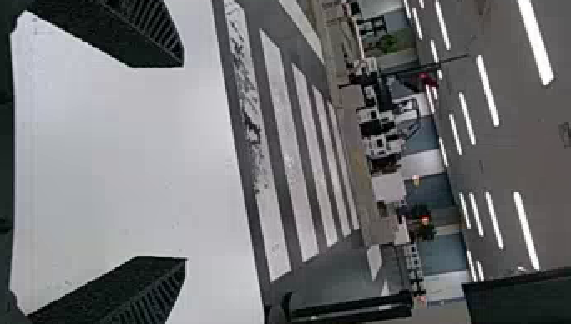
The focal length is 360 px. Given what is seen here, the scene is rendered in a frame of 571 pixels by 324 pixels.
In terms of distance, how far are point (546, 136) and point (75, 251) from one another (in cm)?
489.7

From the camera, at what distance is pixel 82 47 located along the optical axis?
1.385 ft

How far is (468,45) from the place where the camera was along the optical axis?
659.0 cm

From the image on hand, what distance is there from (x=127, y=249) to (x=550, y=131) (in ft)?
15.469

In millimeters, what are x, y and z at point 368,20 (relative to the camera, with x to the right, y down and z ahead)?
(3341, -5694, 14314)

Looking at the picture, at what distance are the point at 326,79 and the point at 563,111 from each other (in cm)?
386.4

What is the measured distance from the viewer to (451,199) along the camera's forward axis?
14.088m

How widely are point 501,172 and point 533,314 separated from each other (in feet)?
19.147

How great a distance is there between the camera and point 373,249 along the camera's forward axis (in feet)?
23.848

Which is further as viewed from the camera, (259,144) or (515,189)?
(515,189)

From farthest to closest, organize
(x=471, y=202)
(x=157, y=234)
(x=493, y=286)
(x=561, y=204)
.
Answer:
(x=471, y=202), (x=561, y=204), (x=493, y=286), (x=157, y=234)

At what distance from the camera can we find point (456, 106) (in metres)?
9.108

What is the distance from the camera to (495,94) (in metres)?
5.692

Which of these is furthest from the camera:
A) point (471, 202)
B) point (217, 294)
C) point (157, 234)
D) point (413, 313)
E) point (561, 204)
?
point (471, 202)

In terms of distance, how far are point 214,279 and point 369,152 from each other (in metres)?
8.999

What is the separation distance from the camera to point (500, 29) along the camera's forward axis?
15.611ft

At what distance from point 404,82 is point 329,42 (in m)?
1.637

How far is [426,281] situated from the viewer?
46.329 ft

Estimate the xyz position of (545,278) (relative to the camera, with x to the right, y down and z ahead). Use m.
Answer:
(1.008, 0.452, 1.316)

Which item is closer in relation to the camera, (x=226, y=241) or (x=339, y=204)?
(x=226, y=241)

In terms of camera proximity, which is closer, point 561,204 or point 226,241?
point 226,241

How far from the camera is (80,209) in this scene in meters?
0.371

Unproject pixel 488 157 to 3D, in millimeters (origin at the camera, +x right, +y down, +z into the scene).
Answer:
(4151, -86, 7057)
